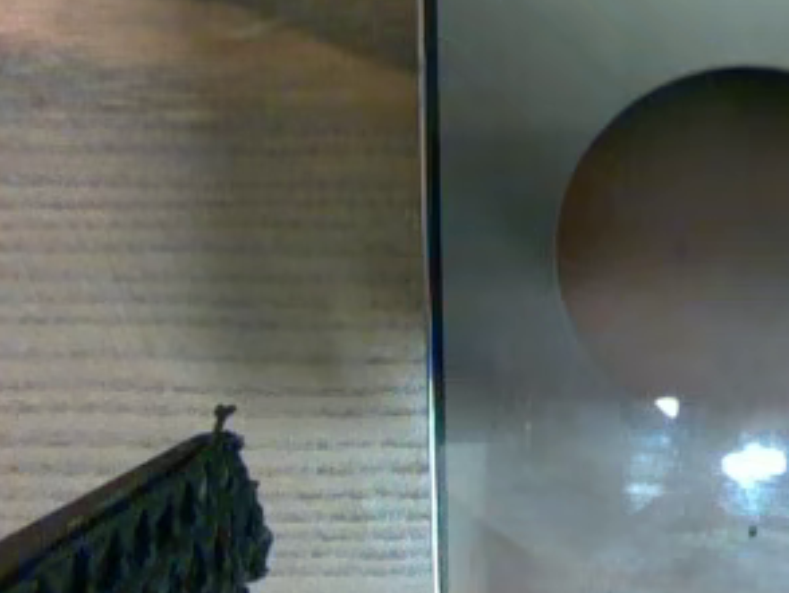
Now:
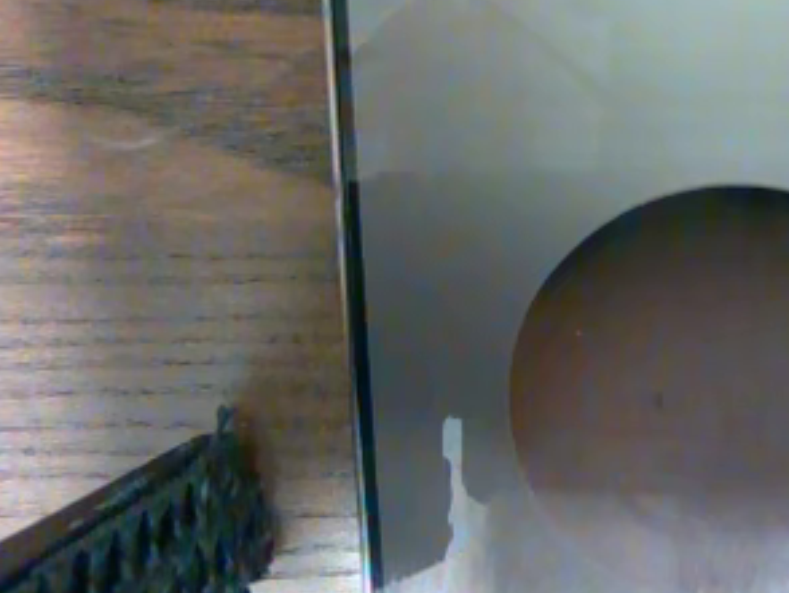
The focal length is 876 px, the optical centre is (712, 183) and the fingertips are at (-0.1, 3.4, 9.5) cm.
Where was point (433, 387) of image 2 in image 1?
[492, 248]
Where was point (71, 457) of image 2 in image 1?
[177, 305]
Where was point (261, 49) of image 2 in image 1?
out of view
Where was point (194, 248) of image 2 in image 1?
[290, 123]
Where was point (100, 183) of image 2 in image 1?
[214, 67]
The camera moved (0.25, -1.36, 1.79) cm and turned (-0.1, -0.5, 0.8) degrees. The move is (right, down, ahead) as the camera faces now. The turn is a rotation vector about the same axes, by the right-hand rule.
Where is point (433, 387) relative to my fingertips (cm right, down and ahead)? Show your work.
In image 1: (492, 248)
Lens distortion: small
Without the rotation = (492, 248) rotated by (0.1, 0.5, -0.8) degrees = (501, 249)
Shift in y = 249 − 387 = -138 px
Pixels from centre = 249 − 183 = 66 px
Depth = (focal length × move down − pixels from centre × move ahead) / shift = (876 × (-1.36) − 66 × 1.79) / (-138) = (-1191.36 − 118.14) / (-138) = -1309.5 / (-138) = 9.5 cm
Right of the camera = (x − centre x) × depth / focal length = (433 − 712) × 9.5 / 876 = -3.0 cm
Down from the camera = (y − centre y) × depth / focal length = (387 − 183) × 9.5 / 876 = 2.2 cm
Offset = (right, down, depth) − fingertips = (-3.0, 2.2, 9.5) − (-0.1, 3.4, 9.5) = (-2.9, -1.2, 0.0) cm
Is that point where the fingertips would close? maybe
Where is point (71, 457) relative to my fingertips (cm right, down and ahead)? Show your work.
In image 1: (177, 305)
Lens distortion: small
Without the rotation = (177, 305) rotated by (0.1, 0.5, -0.8) degrees = (189, 310)
Shift in y = 310 − 457 = -147 px
Pixels from centre = 310 − 183 = 127 px
Depth = (focal length × move down − pixels from centre × move ahead) / shift = (876 × (-1.36) − 127 × 1.79) / (-147) = (-1191.36 − 227.33) / (-147) = -1418.69 / (-147) = 9.7 cm
Right of the camera ≈ -7.2 cm
Down from the camera ≈ 3.1 cm
Offset = (right, down, depth) − fingertips = (-7.2, 3.1, 9.7) − (-0.1, 3.4, 9.5) = (-7.1, -0.3, 0.2) cm
Is that point where the fingertips would close? no
